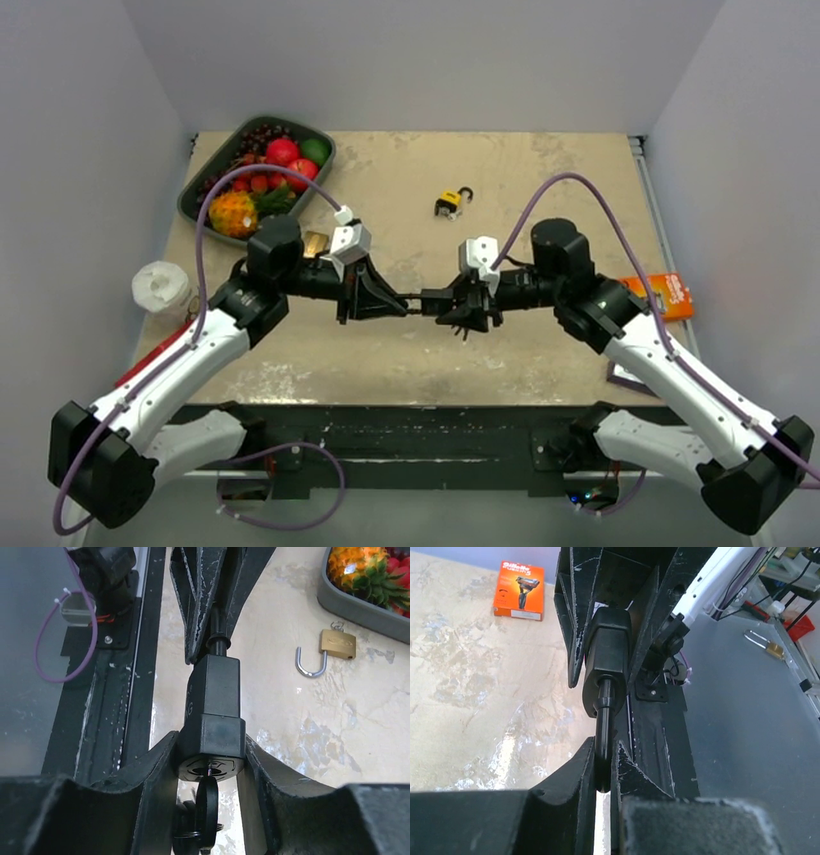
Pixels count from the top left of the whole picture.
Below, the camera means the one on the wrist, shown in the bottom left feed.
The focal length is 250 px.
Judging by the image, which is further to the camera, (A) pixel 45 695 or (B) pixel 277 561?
(B) pixel 277 561

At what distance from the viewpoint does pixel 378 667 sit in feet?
1.568

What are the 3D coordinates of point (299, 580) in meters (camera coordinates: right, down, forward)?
(0.200, -0.279, 0.559)

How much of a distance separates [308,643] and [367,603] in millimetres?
122

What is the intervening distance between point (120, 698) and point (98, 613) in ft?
0.597

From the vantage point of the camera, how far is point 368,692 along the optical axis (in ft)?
1.492

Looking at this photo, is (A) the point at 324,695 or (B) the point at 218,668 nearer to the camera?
(B) the point at 218,668

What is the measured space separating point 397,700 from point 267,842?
503mm

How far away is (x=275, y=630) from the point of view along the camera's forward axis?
498 millimetres

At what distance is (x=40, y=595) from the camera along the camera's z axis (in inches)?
19.36

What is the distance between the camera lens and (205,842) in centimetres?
9.8

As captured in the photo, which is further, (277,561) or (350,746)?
(277,561)

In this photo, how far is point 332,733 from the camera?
1.377 ft

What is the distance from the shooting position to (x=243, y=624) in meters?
0.500

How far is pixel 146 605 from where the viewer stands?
50.6 centimetres

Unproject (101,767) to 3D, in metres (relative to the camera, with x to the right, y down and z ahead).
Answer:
(-0.161, 0.093, 0.373)

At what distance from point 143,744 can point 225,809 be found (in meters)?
0.158
